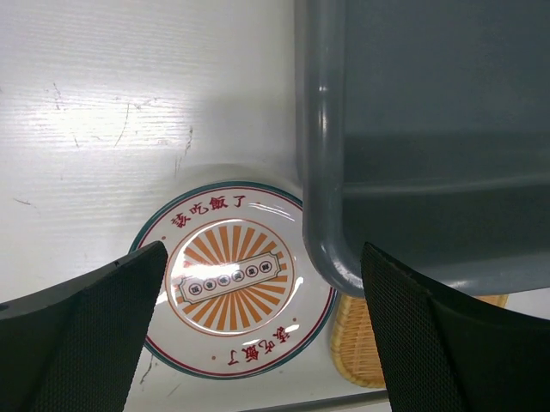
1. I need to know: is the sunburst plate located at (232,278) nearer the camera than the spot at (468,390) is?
no
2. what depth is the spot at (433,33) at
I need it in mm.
roughly 308 millimeters
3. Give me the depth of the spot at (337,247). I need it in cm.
roughly 18.4 centimeters
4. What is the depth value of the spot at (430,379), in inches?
roughly 3.2 inches
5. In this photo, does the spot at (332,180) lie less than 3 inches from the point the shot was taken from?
no
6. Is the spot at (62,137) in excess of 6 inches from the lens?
yes
